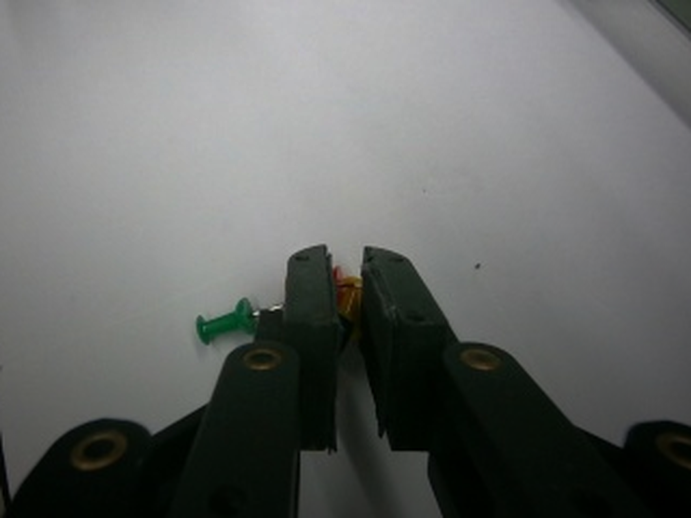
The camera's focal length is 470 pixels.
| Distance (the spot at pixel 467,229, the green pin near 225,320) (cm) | 6.5 |
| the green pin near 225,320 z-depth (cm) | 11.1 |
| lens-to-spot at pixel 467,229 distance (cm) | 12.3 |
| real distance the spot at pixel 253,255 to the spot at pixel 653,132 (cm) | 11.3 |
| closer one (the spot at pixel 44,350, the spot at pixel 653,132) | spot at pixel 44,350 |
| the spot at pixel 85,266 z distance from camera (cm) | 12.0 |
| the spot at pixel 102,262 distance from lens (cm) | 12.1 |
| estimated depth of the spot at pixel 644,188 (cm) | 12.7 |
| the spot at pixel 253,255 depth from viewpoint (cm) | 12.1 |
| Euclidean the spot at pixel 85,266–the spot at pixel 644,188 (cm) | 14.8 |
